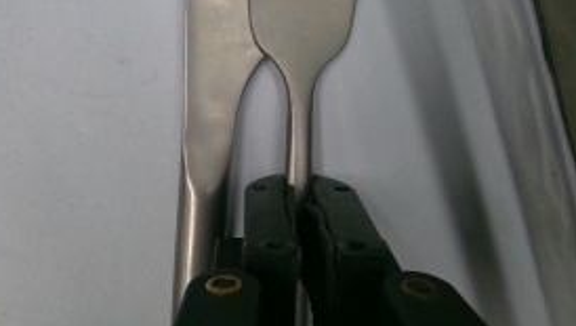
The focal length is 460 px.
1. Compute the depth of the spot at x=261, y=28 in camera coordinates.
Approximately 4 in.
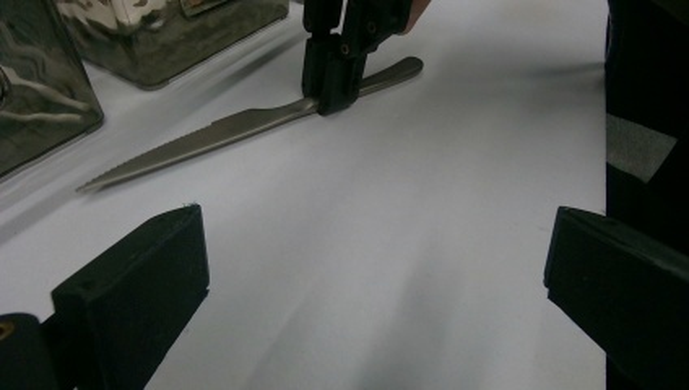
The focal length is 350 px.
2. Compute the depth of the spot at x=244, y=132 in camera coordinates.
Approximately 8 in.
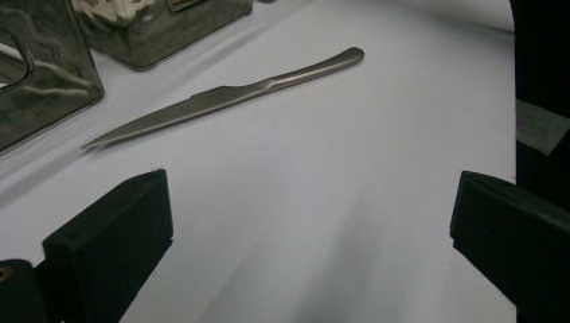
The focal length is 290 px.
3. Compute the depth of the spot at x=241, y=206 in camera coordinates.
Approximately 6 in.
